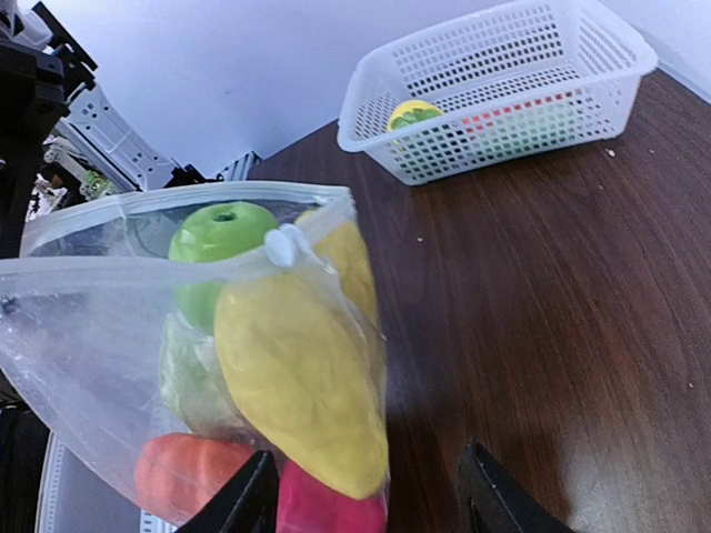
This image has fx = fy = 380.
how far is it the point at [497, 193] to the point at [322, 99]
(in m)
Approximately 0.459 m
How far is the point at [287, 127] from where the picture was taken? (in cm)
Approximately 74.0 cm
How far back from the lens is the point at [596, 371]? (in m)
Approximately 0.239 m
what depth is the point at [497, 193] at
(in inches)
Approximately 15.2 in
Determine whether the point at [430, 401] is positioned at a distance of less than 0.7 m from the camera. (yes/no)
Yes
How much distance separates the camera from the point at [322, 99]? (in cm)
Approximately 69.8 cm
